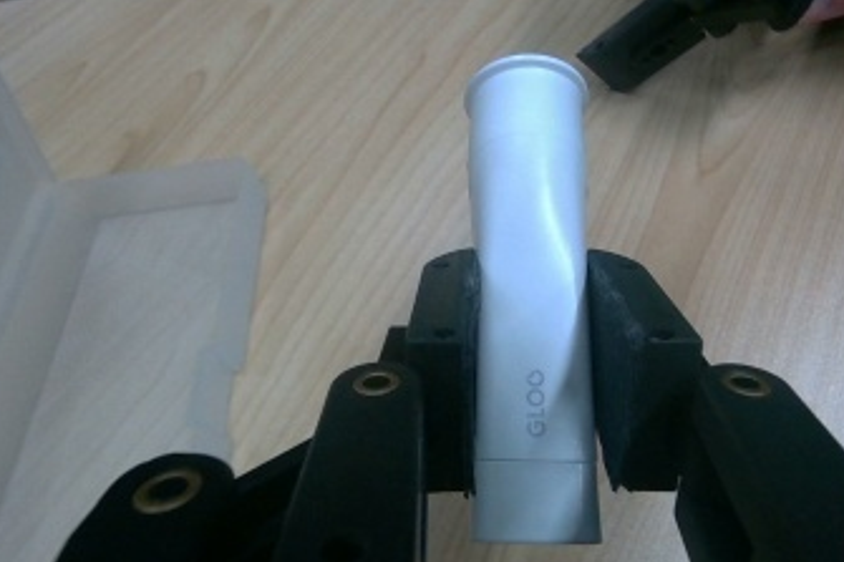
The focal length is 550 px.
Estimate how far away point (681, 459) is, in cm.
7.4
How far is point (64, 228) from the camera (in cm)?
19.3
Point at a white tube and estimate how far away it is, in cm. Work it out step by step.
Pixel: (530, 268)
Edge pixels: (528, 54), (536, 540)
Span in pixels = sqrt((536 - 528)**2 + (540 - 54)**2) = 486 px
Physical span ~ 7.9 cm
Distance from the camera = focal length * physical span / span in pixels = 550 * 7.9 / 486 = 8.9 cm
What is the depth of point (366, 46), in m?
0.246
